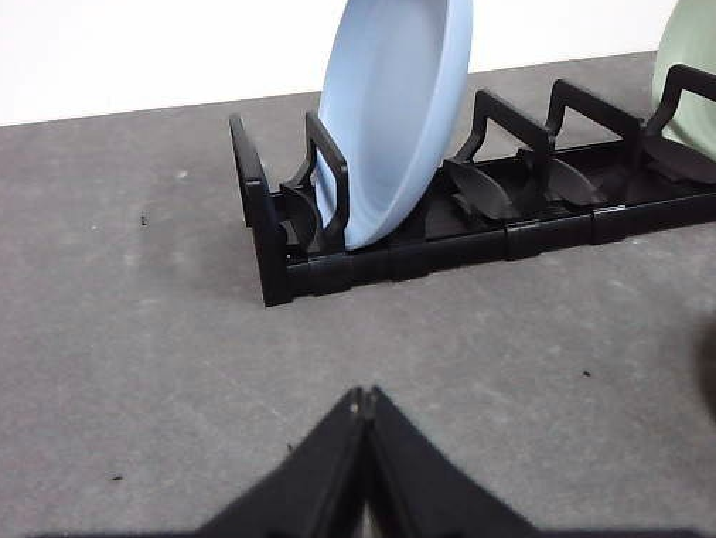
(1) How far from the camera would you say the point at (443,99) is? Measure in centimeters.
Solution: about 30.7 centimeters
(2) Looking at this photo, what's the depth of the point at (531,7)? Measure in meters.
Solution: about 0.757 meters
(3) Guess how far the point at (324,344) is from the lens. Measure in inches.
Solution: about 13.5 inches
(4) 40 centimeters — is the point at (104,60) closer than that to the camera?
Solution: no
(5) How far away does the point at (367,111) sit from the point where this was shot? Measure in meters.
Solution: about 0.445 meters
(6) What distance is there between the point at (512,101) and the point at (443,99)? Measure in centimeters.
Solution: about 40.2 centimeters
